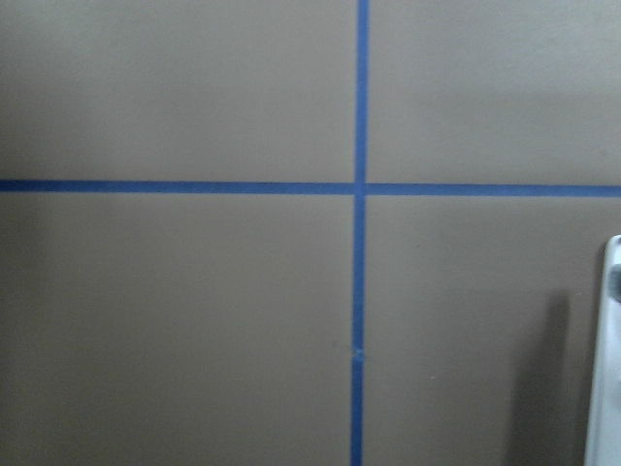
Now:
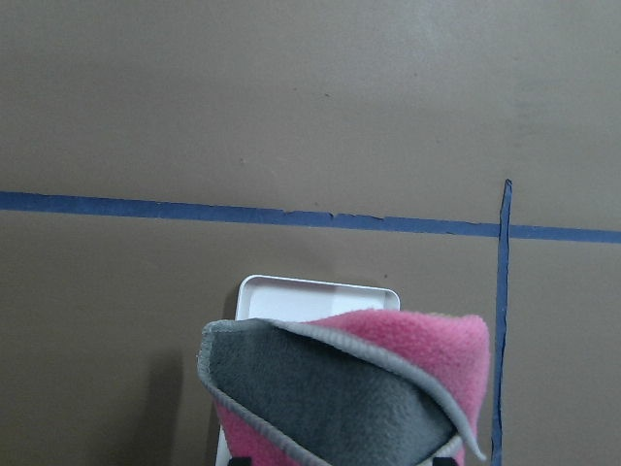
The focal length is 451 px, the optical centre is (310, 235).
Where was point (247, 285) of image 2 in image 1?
[613, 243]
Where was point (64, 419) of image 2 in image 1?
[496, 333]
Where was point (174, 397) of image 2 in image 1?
[564, 322]
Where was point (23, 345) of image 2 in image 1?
[470, 283]
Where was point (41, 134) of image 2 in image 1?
[476, 144]
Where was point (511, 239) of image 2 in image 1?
out of view
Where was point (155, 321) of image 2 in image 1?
[550, 269]
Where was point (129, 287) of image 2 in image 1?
[533, 245]
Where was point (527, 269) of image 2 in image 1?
out of view
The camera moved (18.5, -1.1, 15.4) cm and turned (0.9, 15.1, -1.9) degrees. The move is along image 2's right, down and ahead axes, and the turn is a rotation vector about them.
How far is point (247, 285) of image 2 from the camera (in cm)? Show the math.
Match in image 1: (613, 243)
Lens distortion: small
Without the rotation = (613, 243) rotated by (-0.9, -15.1, 1.9) degrees = (463, 256)
Shift in x = 463 - 247 = 216 px
Pixels from centre = 463 - 310 = 153 px
Depth = (focal length × move right - pixels from centre × move ahead) / shift = (451 × 18.5 - 153 × 15.4) / 216 = (8343.5 - 2356.2) / 216 = 5987.3 / 216 = 27.7 cm
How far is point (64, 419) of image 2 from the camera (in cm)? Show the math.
Match in image 1: (496, 333)
Lens distortion: small
Without the rotation = (496, 333) rotated by (-0.9, -15.1, 1.9) degrees = (365, 337)
Shift in x = 365 - 64 = 301 px
Pixels from centre = 365 - 310 = 55 px
Depth = (focal length × move right - pixels from centre × move ahead) / shift = (451 × 18.5 - 55 × 15.4) / 301 = (8343.5 - 847) / 301 = 7496.5 / 301 = 24.9 cm
